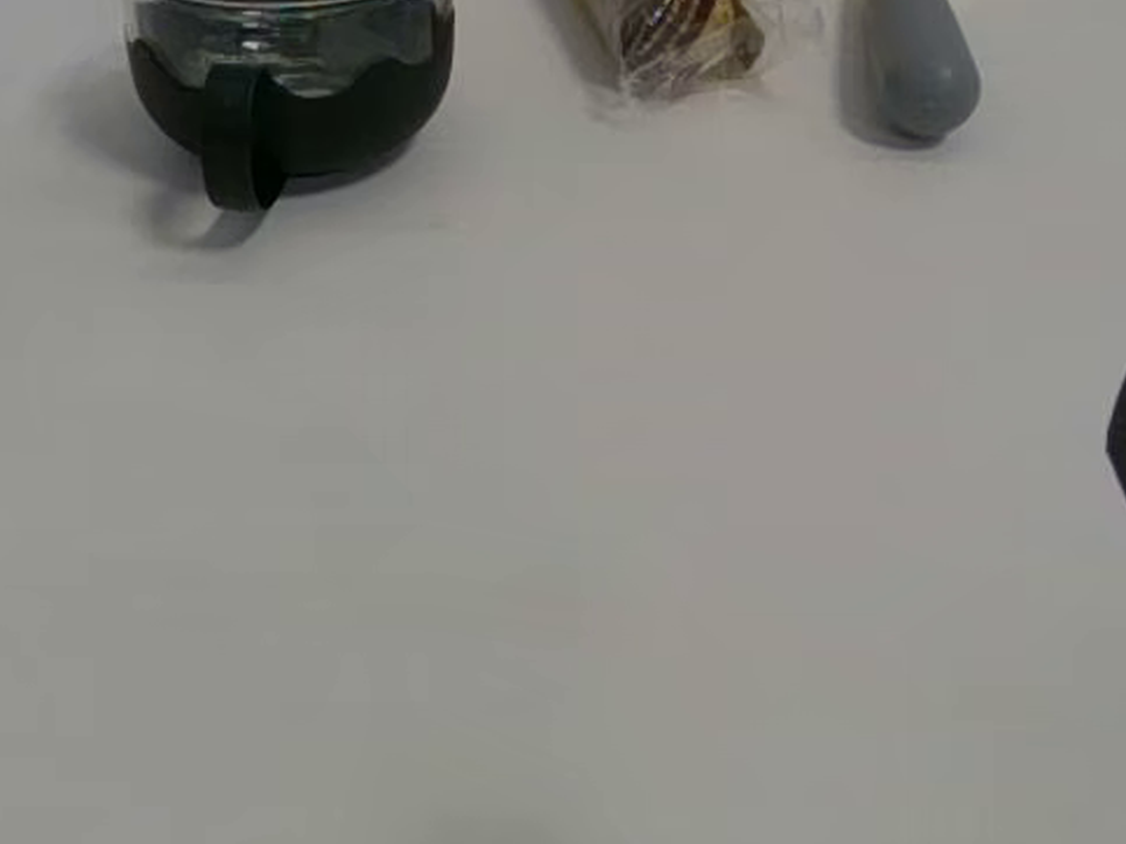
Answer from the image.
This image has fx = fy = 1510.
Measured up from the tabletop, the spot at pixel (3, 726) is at 0.0 cm.
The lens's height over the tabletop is 18.4 cm.
